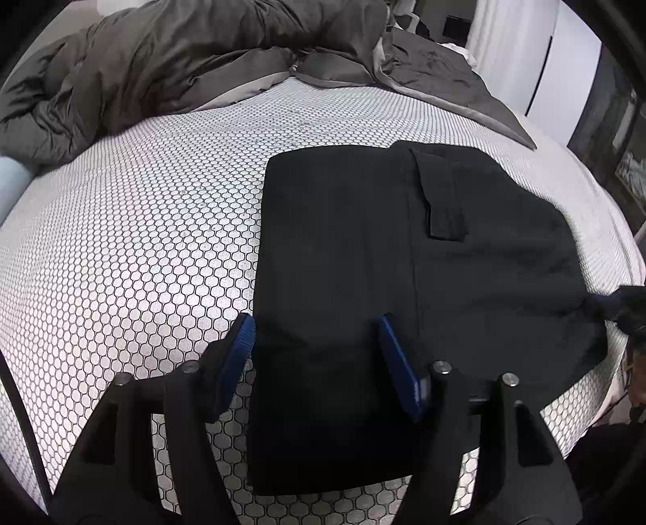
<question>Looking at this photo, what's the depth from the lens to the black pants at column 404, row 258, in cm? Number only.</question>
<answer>15.4</answer>
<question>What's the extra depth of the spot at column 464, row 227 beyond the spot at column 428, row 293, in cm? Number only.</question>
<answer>2.5</answer>
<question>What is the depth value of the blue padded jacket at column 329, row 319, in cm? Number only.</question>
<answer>not found</answer>
